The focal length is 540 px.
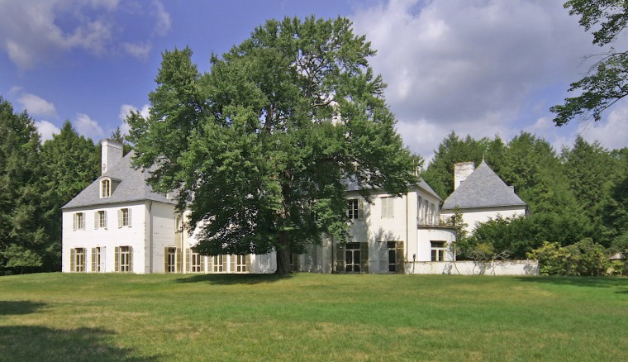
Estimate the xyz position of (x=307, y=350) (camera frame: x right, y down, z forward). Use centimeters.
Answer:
(-10, 270, 868)

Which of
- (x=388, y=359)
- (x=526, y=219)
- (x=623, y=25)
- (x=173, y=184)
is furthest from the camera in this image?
(x=526, y=219)

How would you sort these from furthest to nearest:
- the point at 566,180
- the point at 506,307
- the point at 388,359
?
the point at 566,180, the point at 506,307, the point at 388,359

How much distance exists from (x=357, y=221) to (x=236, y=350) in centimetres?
2756

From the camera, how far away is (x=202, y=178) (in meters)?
25.6

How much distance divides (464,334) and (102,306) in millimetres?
10461

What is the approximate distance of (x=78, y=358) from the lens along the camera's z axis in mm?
7945

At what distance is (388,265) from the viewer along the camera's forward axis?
34875 mm

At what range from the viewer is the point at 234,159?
74.8ft

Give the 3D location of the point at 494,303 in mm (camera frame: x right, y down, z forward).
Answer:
(5312, 3610, 15953)

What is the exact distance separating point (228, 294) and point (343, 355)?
12967mm

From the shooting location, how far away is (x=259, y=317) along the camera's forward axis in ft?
41.1

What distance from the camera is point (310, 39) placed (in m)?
28.9

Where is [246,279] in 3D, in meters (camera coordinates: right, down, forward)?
(-3.49, 5.11, 28.06)

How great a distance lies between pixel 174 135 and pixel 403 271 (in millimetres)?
16646

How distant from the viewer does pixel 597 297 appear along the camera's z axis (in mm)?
17281

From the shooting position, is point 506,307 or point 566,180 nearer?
point 506,307

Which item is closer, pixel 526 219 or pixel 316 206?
pixel 316 206

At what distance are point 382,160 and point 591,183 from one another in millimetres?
41069

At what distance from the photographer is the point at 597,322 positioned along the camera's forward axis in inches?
457

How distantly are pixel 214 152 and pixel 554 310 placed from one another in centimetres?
1458

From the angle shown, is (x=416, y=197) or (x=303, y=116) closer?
(x=303, y=116)

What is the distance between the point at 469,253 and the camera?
3066 cm
